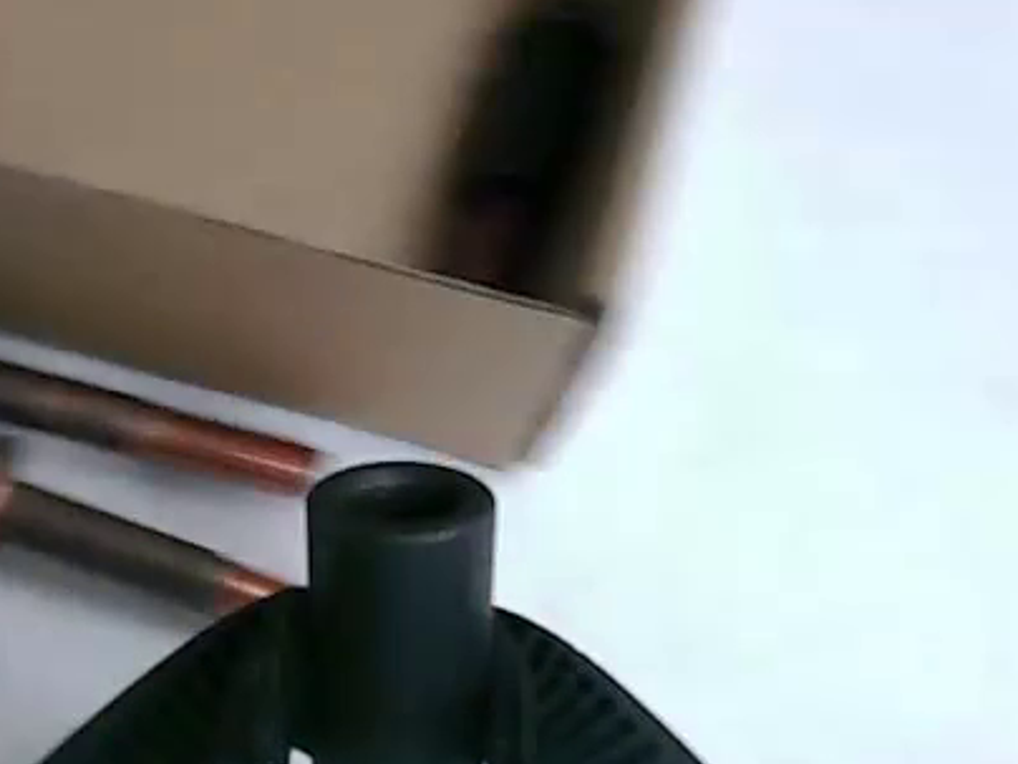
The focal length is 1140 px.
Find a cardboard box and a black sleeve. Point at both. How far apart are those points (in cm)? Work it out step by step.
Cardboard box: pixel (192, 92), depth ≈ 20.7 cm
Black sleeve: pixel (399, 624), depth ≈ 11.3 cm
Offset in the image plane ≈ 9.1 cm
Depth offset = 20.7 - 11.3 = 9.4 cm
Straight-line distance = √(offset in the image plane² + depth offset²) = √(9.1² + 9.4²) = 13.1 cm
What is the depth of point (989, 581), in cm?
19.0
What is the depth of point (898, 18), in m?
0.232
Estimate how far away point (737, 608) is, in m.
0.184
